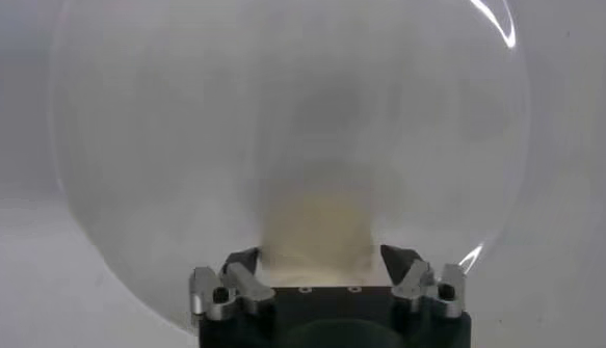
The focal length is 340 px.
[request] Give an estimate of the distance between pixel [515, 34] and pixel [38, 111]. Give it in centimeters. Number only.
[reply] 32.4
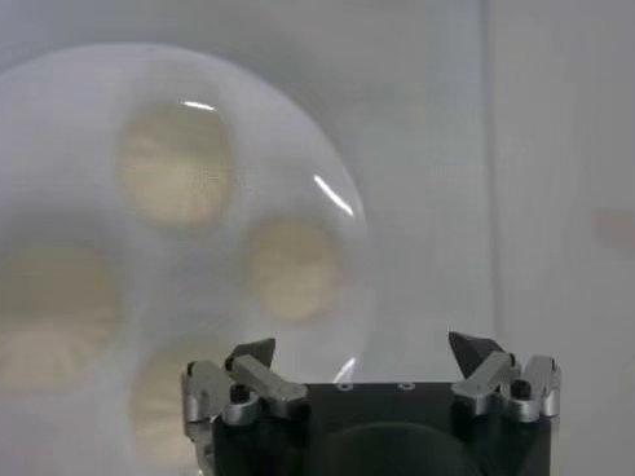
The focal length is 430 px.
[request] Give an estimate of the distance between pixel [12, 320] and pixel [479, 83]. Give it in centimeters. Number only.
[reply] 51.7
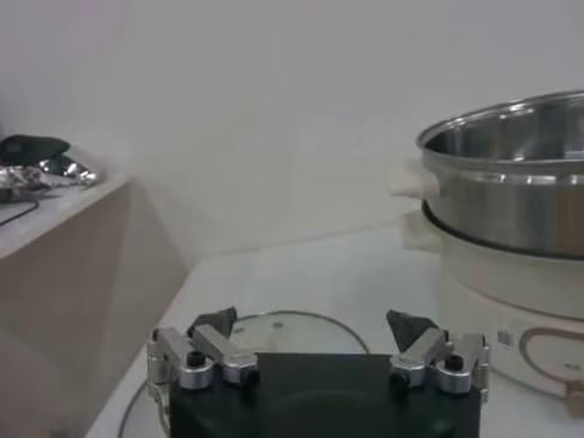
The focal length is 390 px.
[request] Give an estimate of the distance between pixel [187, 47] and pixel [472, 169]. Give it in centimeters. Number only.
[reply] 55.2
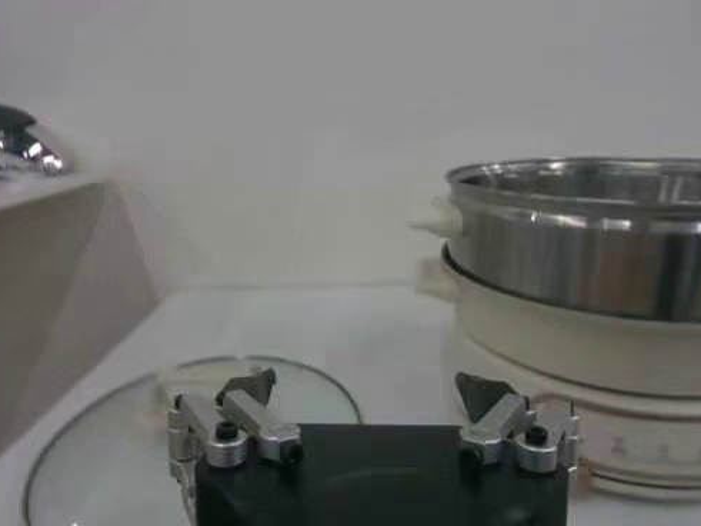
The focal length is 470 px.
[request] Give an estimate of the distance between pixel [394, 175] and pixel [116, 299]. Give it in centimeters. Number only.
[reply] 51.3
